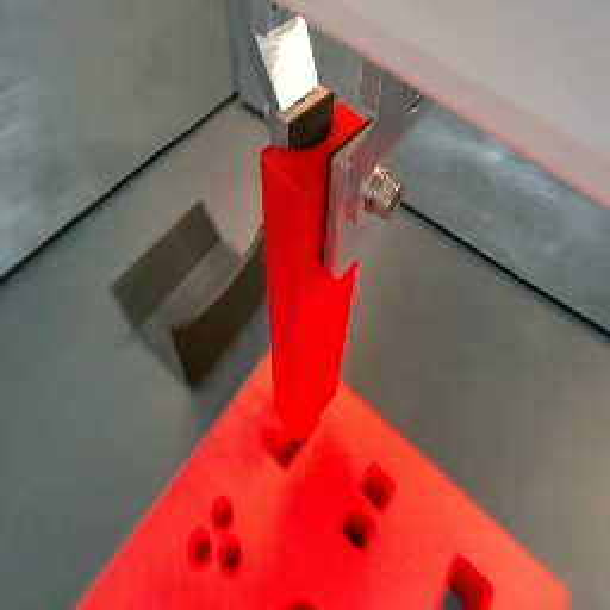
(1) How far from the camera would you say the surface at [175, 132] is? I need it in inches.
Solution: 20.2 inches
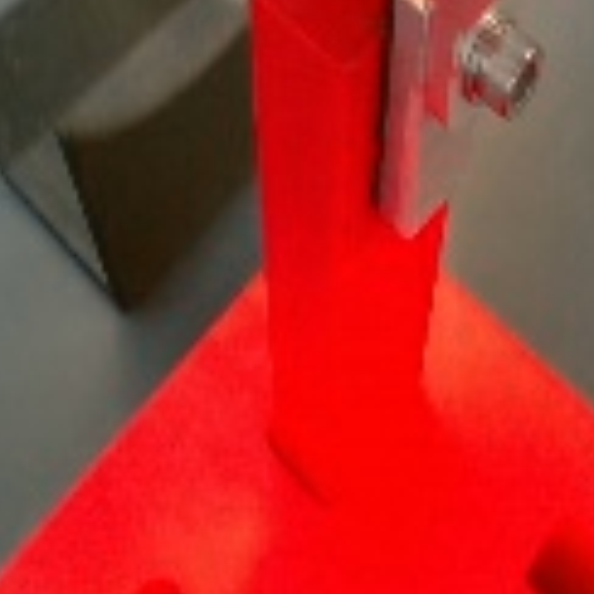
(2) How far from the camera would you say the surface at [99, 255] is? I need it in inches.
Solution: 10.8 inches
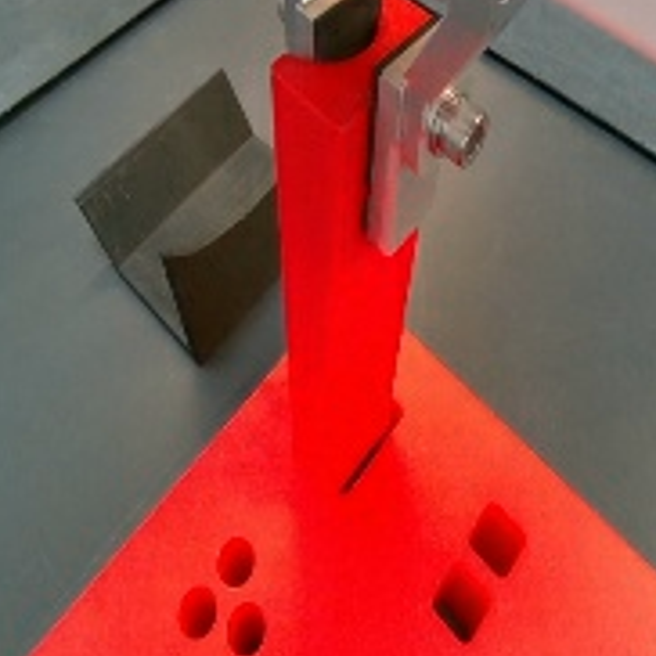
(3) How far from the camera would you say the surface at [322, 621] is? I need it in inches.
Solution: 8.6 inches
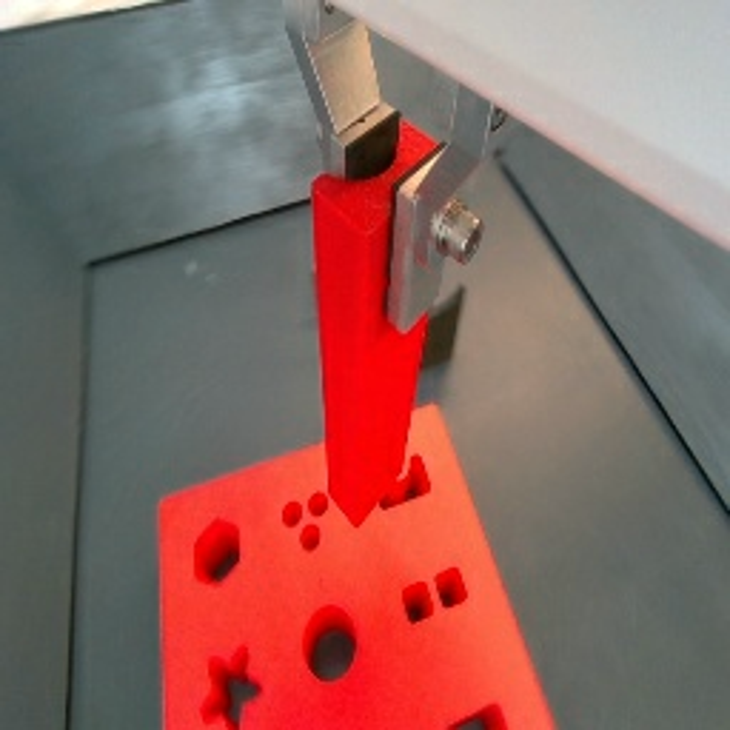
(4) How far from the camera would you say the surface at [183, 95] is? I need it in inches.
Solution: 20.8 inches
